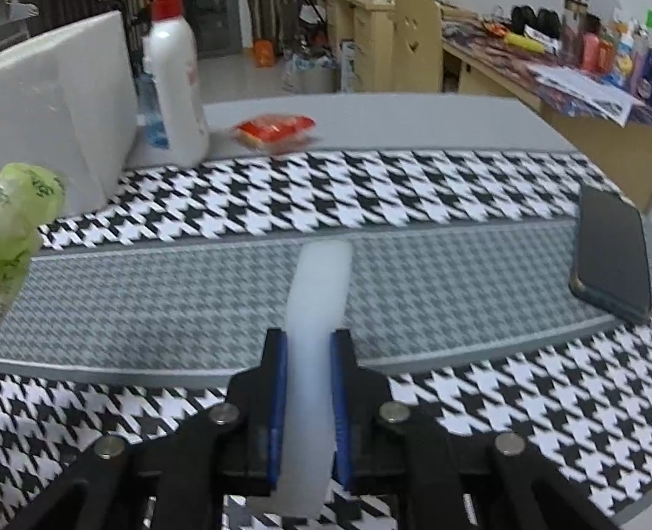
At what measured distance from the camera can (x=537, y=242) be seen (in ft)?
0.900

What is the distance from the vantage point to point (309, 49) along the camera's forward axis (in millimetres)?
2306

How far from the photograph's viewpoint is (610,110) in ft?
1.773

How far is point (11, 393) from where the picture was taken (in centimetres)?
17.0

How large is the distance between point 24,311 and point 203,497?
0.858 feet

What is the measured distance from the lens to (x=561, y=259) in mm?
260

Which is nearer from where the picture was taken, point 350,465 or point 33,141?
point 350,465

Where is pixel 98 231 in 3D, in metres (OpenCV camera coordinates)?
(-0.194, -0.026, 0.282)

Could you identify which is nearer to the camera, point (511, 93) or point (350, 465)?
point (350, 465)

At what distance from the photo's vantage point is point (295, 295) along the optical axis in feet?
0.462

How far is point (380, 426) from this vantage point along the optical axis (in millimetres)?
78

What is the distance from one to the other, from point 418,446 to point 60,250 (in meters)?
0.316

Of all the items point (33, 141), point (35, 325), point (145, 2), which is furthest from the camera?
point (145, 2)

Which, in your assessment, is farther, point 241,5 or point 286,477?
point 241,5

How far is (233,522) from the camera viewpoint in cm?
14.0

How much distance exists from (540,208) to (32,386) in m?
0.422

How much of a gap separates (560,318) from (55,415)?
0.322 meters

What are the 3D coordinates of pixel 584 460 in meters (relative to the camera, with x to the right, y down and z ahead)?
(0.142, 0.108, 0.151)

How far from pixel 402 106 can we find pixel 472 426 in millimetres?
403

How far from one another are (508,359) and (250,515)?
0.162 meters

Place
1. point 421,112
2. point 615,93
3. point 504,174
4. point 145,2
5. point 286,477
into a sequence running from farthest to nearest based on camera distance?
point 145,2 > point 615,93 > point 421,112 > point 504,174 > point 286,477

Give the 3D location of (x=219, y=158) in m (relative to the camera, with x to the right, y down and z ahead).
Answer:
(-0.107, -0.106, 0.362)

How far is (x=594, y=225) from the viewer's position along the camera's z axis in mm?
269
